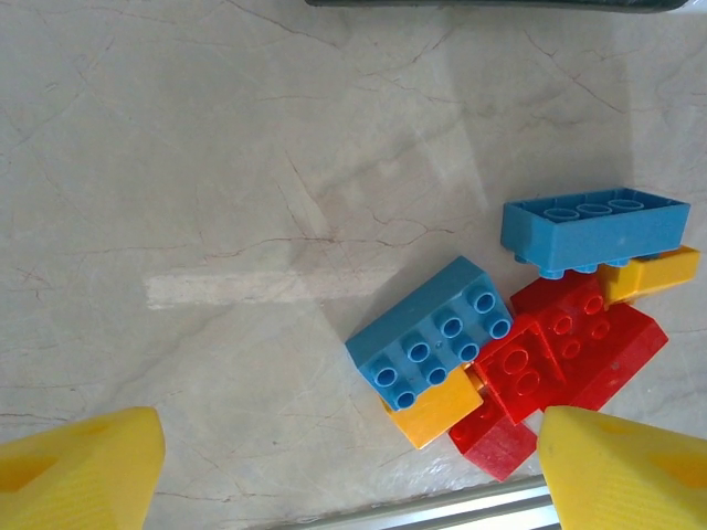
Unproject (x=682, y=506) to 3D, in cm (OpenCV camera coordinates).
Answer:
(4.3, 3.1, 5.5)

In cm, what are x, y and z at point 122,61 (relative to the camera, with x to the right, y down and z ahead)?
(-6.7, -6.1, 12.7)

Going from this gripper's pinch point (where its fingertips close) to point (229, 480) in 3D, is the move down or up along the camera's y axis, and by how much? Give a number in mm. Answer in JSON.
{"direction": "down", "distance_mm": 63}

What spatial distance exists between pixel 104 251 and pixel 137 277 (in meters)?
0.014

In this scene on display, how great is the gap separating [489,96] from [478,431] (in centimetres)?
15.3

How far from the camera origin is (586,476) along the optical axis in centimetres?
7.6

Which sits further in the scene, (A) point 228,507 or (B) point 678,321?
(B) point 678,321

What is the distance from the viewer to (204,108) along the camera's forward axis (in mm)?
138

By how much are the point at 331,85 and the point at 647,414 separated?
0.903 ft

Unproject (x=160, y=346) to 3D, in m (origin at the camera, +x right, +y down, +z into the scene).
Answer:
(-0.071, 0.030, 0.164)

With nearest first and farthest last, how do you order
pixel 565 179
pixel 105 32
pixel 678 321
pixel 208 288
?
pixel 105 32
pixel 208 288
pixel 565 179
pixel 678 321

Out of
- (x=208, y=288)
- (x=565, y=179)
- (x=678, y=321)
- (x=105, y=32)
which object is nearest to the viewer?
(x=105, y=32)

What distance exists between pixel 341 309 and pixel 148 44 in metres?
0.114

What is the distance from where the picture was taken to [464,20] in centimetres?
15.0

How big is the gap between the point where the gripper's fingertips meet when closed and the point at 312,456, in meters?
0.126

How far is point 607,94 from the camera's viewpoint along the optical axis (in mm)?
175

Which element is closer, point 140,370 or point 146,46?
point 146,46

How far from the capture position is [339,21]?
13.9 cm

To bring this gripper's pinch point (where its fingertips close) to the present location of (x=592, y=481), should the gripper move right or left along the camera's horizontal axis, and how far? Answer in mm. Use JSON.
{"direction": "right", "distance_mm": 42}

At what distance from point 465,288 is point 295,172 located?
3.09 inches

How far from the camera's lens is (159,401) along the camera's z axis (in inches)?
6.78

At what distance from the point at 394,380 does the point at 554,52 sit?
0.457ft

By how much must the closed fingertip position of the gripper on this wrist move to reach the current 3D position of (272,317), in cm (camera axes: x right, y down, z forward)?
(-3.0, -1.5, 7.9)

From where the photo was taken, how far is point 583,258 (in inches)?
6.44

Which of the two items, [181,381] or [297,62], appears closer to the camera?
[297,62]

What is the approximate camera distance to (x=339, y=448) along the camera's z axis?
0.683ft

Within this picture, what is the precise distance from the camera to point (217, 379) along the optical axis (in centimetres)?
17.6
